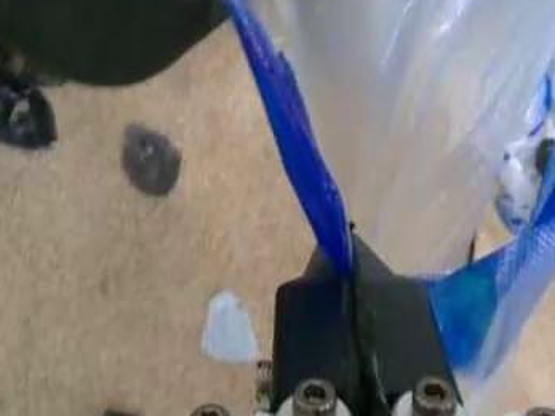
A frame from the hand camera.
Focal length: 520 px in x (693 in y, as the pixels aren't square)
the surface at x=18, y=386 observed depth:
384 millimetres
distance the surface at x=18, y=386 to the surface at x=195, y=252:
184 millimetres
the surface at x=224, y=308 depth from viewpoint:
499 millimetres
